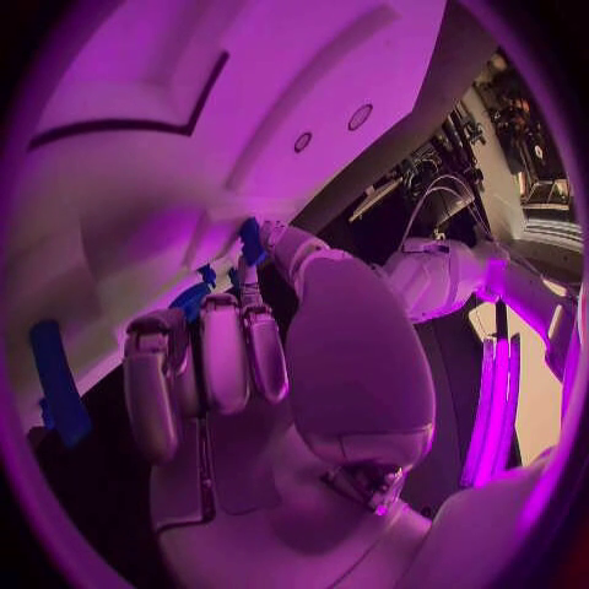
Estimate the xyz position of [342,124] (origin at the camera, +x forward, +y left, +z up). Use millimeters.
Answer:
(84, -35, 90)

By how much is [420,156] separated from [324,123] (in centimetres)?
128.9

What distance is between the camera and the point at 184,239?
0.092 metres

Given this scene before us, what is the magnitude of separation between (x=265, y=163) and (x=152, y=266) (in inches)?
3.38

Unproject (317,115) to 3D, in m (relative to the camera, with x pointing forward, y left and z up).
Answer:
(0.067, -0.014, 0.074)

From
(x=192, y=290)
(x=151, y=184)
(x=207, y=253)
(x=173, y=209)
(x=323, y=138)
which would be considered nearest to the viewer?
(x=151, y=184)

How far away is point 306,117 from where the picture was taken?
0.209ft

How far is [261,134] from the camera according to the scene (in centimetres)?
6.4

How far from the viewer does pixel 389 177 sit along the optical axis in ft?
3.681

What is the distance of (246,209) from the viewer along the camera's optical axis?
112mm

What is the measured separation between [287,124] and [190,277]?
0.143 metres

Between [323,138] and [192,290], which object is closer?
[323,138]

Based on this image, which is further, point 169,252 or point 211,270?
point 211,270

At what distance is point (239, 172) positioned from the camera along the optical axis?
77mm

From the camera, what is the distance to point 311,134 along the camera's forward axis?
0.079 meters

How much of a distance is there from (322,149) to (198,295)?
16.9 cm

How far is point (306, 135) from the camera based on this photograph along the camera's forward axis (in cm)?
7.8

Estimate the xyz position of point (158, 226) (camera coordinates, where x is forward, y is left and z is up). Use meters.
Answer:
(0.064, 0.065, 0.027)

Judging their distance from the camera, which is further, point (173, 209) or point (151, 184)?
point (173, 209)

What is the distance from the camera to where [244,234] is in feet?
0.405

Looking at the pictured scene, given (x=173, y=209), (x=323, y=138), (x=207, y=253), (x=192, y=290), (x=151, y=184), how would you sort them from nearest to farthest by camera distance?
1. (x=151, y=184)
2. (x=173, y=209)
3. (x=323, y=138)
4. (x=207, y=253)
5. (x=192, y=290)

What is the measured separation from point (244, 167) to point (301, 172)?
57 millimetres

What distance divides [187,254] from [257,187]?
6.5 cm
